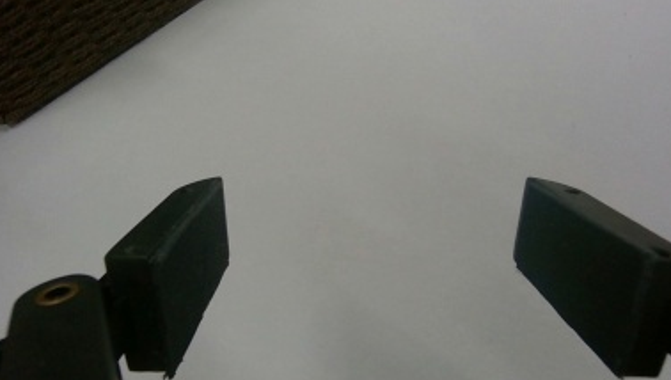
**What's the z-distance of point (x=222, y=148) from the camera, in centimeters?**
Somewhere near 26.3 centimeters.

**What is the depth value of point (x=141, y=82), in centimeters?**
About 32.4 centimeters from the camera.

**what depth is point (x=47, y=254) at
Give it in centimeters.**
That's 23.8 centimeters.

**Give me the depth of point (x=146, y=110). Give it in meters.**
The depth is 0.301 meters.

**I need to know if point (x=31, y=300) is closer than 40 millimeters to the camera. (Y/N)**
N

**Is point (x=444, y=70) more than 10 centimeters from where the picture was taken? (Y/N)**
Y

